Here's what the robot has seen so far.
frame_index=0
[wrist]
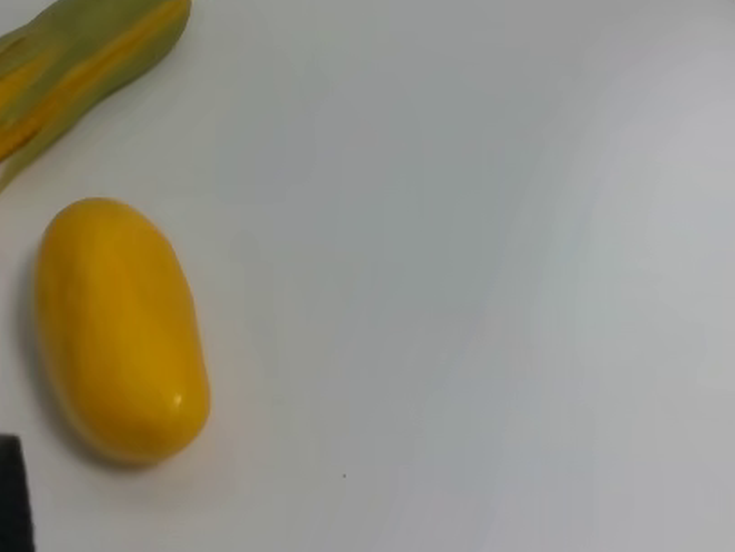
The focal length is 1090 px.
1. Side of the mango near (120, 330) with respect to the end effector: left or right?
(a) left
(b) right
(a) left
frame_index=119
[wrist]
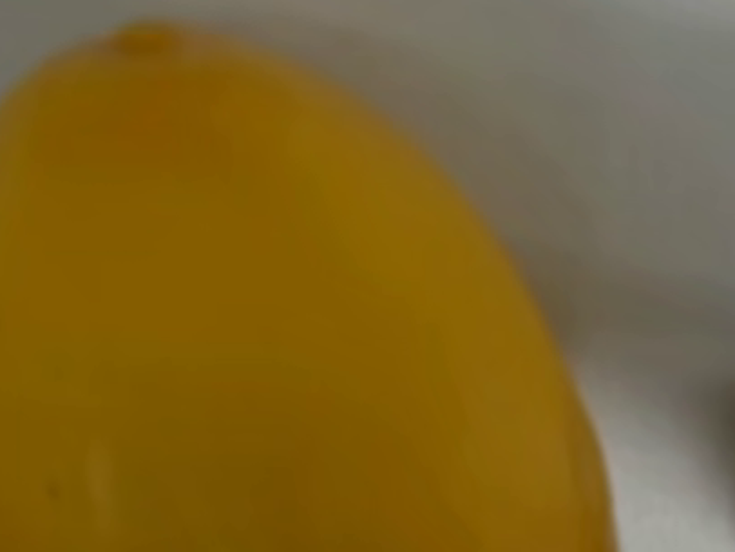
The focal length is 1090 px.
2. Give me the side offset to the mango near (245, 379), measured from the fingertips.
1.5 cm to the left.
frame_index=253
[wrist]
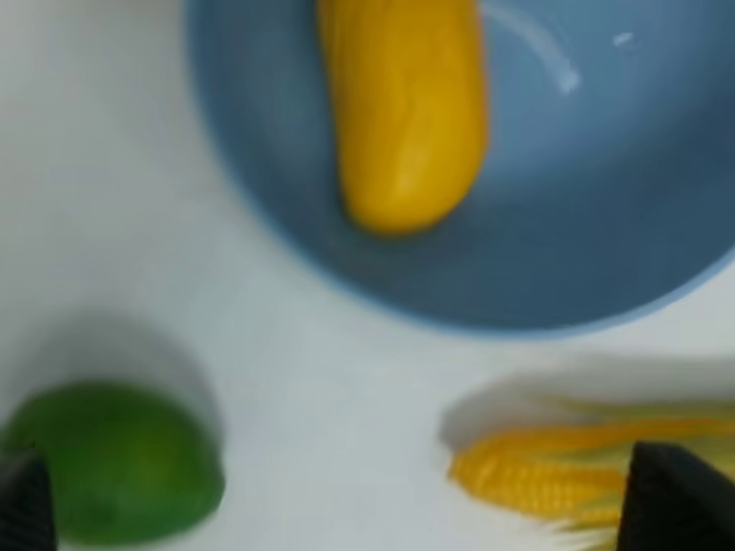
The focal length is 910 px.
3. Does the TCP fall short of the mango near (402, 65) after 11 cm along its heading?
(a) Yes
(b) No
(a) Yes
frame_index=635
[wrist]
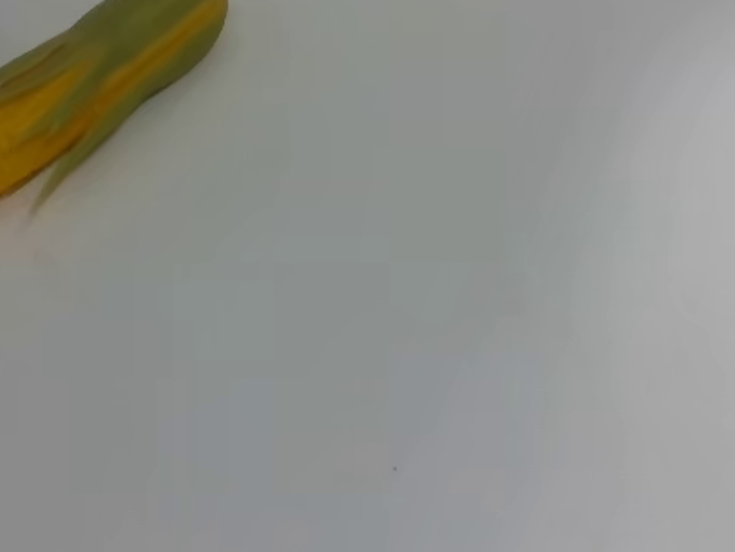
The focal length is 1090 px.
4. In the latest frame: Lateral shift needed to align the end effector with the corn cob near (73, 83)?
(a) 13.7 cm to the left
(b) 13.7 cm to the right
(a) 13.7 cm to the left
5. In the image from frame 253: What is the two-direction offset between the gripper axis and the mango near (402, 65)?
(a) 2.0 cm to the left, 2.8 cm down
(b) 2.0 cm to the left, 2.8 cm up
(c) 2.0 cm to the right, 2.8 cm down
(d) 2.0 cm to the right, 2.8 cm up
(d) 2.0 cm to the right, 2.8 cm up
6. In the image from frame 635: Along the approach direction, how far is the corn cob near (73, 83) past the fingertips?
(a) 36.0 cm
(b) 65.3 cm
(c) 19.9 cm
(a) 36.0 cm
